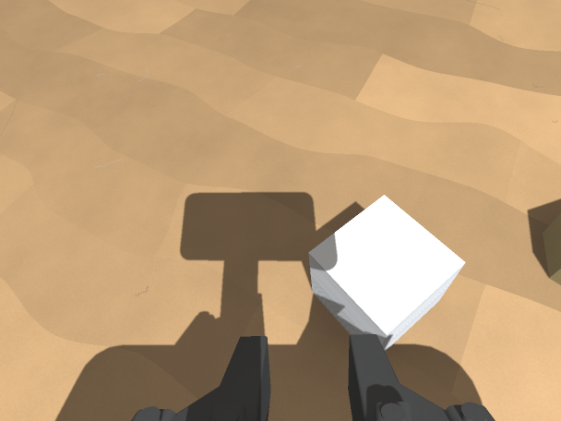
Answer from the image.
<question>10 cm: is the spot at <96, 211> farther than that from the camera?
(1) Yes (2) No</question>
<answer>(1) Yes</answer>
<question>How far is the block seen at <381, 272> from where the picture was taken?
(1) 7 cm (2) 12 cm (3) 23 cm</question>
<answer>(2) 12 cm</answer>
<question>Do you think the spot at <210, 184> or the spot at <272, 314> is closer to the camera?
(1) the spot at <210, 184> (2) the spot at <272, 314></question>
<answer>(2) the spot at <272, 314></answer>
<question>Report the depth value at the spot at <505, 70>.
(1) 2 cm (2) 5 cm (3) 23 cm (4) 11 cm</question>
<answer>(3) 23 cm</answer>
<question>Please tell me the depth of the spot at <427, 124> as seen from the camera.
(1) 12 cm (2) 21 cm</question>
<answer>(2) 21 cm</answer>
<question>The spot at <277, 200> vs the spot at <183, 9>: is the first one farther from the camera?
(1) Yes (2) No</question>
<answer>(2) No</answer>
